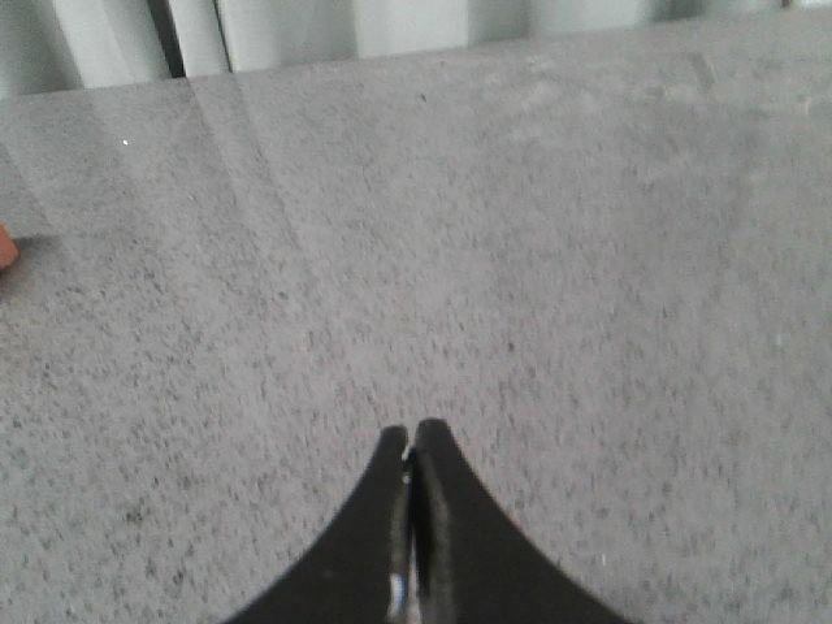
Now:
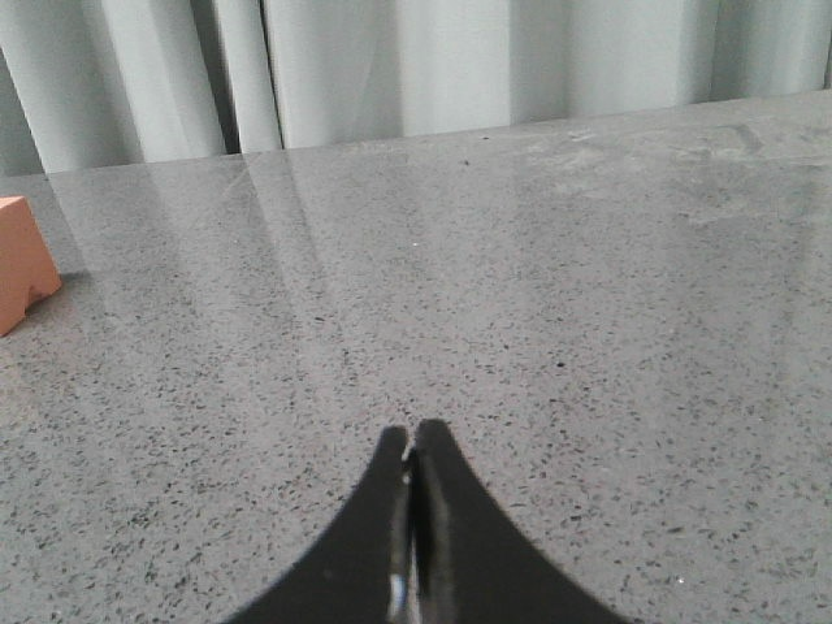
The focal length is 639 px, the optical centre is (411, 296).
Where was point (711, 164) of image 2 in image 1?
[664, 106]
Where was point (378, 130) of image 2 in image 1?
[331, 52]
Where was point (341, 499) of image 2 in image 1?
[316, 492]
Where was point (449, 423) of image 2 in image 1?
[409, 410]
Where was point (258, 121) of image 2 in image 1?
[202, 45]
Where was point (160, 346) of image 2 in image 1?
[129, 327]
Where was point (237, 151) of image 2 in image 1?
[181, 74]
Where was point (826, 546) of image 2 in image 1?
[725, 528]
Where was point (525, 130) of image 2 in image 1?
[483, 54]
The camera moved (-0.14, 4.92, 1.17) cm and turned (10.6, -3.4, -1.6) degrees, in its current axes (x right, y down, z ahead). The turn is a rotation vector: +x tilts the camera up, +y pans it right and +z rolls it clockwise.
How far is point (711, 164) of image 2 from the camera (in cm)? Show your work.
Match in image 1: (664, 106)
Lens distortion: small
Without the rotation = (664, 106) rotated by (-10.6, 3.4, 1.6) degrees = (703, 234)
Shift in y = 234 − 164 = 70 px
Pixels from centre = 234 − 296 = -62 px
Depth = (focal length × move down − pixels from centre × move ahead) ÷ shift = (639 × 4.92 − (-62) × 1.17) ÷ 70 = (3143.88 − (-72.54)) ÷ 70 = 3216.42 ÷ 70 = 45.9 cm
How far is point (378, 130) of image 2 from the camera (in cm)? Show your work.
Match in image 1: (331, 52)
Lens distortion: small
Without the rotation = (331, 52) rotated by (-10.6, 3.4, 1.6) degrees = (377, 179)
Shift in y = 179 − 130 = 49 px
Pixels from centre = 179 − 296 = -117 px
Depth = (focal length × move down − pixels from centre × move ahead) ÷ shift = (639 × 4.92 − (-117) × 1.17) ÷ 49 = (3143.88 − (-136.89)) ÷ 49 = 3280.77 ÷ 49 = 67.0 cm
